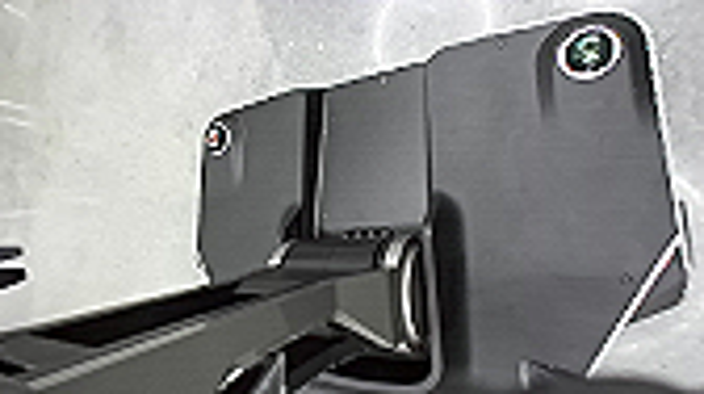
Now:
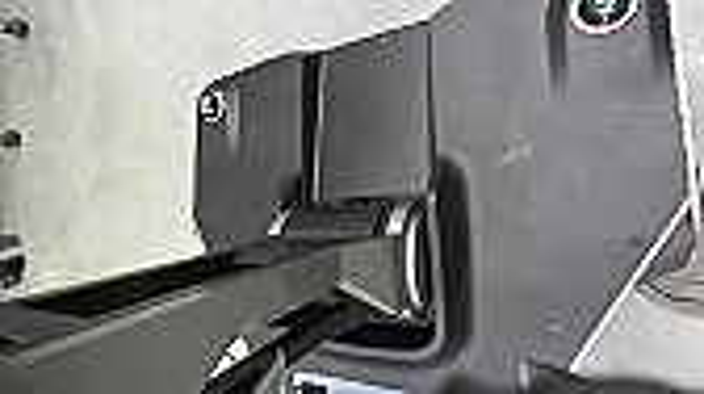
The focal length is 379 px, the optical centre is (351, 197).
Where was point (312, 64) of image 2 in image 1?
[315, 100]
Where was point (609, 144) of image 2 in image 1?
[598, 183]
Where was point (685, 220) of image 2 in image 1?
[673, 257]
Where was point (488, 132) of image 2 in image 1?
[482, 169]
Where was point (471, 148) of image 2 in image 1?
[466, 185]
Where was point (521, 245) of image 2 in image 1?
[516, 279]
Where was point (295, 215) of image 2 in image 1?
[295, 247]
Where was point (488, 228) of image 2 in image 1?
[483, 262]
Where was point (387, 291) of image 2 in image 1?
[383, 324]
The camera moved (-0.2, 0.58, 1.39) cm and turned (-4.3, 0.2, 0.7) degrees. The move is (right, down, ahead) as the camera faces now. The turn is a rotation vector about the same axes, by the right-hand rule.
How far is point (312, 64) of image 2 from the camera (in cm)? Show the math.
Same point in image 1: (315, 100)
Lens distortion: small
Corrected for the turn = (315, 100) rotated by (4.3, -0.2, -0.7) degrees = (311, 69)
Disparity in y = 69 - 64 = 5 px, too small to triangulate
Depth by eye ≈ 56.5 cm
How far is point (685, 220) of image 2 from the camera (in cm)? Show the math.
Same point in image 1: (673, 257)
Lens distortion: small
Corrected for the turn = (673, 257) rotated by (4.3, -0.2, -0.7) degrees = (669, 224)
Disparity in x = 669 - 685 = -16 px
Pixels from centre = 669 - 351 = 318 px
Depth = (focal length * move right - pixels from centre * move ahead) / disparity = (379 * (-0.2) - 318 * 1.39) / (-16) = (-75.8 - 442.02) / (-16) = -517.82 / (-16) = 32.4 cm
